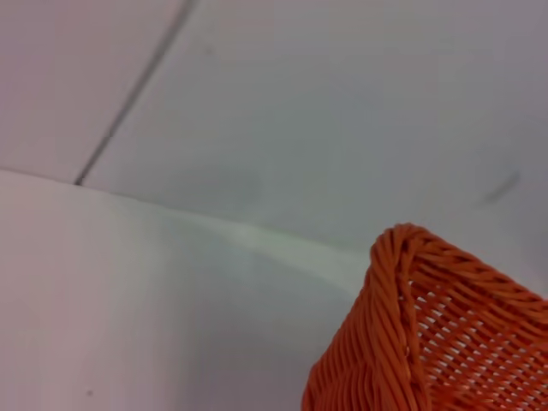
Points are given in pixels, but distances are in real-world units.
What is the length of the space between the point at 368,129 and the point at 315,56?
0.316ft

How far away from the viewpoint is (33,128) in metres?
0.32

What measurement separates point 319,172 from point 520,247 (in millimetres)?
365

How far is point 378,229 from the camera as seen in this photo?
535mm

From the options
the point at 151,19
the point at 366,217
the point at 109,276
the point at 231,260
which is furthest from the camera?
the point at 366,217

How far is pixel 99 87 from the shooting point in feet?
1.02

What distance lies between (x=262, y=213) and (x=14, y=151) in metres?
0.20

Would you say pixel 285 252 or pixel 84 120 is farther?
pixel 285 252

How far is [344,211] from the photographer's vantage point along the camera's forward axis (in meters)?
0.49

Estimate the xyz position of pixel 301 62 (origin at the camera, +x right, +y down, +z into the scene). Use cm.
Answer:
(2.1, -9.0, 32.6)

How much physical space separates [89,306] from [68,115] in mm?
117

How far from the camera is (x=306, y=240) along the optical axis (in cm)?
51.5

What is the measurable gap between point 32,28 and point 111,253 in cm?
14.7

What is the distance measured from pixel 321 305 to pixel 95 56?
283 millimetres

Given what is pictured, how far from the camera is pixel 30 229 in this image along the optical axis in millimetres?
323

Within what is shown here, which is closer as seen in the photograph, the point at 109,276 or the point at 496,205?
the point at 109,276

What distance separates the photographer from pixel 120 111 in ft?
1.07

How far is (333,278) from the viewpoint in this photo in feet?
1.66

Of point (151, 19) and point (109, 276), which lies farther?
point (109, 276)

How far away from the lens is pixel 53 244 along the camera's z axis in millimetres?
328

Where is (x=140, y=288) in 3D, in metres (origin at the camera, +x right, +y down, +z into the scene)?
(-0.085, 0.054, 0.349)

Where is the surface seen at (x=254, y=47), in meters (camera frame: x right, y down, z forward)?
(-0.008, -0.094, 0.308)

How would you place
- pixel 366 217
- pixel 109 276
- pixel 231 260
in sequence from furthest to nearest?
pixel 366 217
pixel 231 260
pixel 109 276
